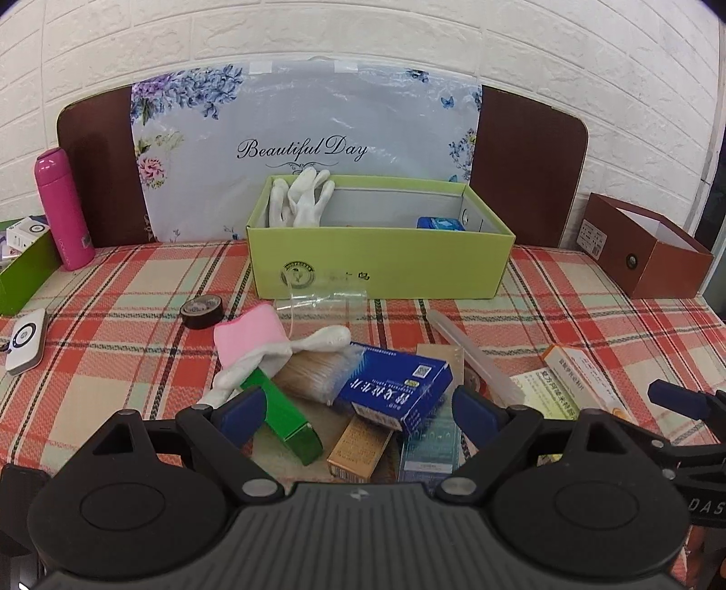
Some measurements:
Q1. Distance of the blue carton seen at 399,390 from the lens?
A1. about 21.6 cm

Q2. Roughly how far is the glossy green box seen at 282,417 from the backdrop panel seen at 308,140 in the actual scene?
A2. about 35.4 cm

Q3. The point at 434,503 and the blue carton seen at 399,390: distance?
A3. about 16.2 cm

Q4. If I'm looking through this camera, how far away is the point at 284,266?
A4. about 33.3 cm

Q5. Which one's further back, the open box seen at 381,263 or the glossy green box seen at 282,417?
A5. the open box

